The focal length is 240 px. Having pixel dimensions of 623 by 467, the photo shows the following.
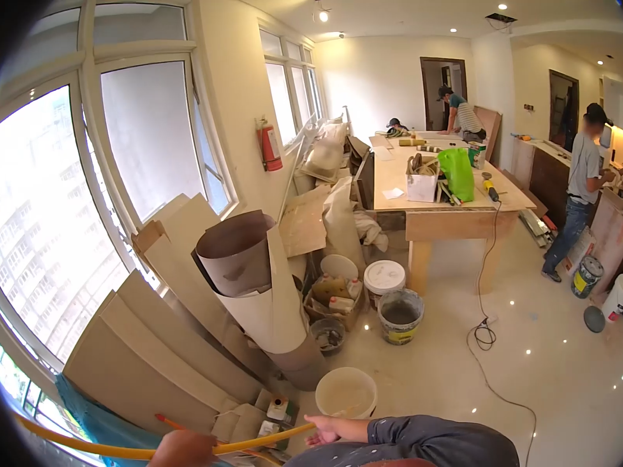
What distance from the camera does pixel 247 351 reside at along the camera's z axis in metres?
1.322

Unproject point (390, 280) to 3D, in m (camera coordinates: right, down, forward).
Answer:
(0.537, 0.322, 1.555)

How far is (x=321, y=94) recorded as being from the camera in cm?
403.8

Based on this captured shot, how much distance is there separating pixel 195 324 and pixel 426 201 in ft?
5.010

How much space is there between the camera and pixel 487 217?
3.902ft

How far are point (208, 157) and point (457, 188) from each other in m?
1.647

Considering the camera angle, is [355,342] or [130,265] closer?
[130,265]

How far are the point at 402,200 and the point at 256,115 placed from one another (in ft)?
4.247

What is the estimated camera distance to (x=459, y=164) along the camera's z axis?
1.172 meters

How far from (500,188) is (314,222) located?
4.476 ft

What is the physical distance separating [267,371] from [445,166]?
1.904m

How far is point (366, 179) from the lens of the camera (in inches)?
101.10

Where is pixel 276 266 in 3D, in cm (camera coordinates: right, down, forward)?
(-12.0, 11.3, 80.1)

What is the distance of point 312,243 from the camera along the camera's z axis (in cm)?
167.6

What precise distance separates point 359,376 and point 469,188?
1.251m

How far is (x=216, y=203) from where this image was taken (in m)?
1.638

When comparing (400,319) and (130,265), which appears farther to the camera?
(400,319)

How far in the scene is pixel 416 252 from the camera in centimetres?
143.9

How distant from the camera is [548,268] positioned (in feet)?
4.365

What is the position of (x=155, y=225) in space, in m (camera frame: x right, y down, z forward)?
(-0.729, -0.038, 0.939)
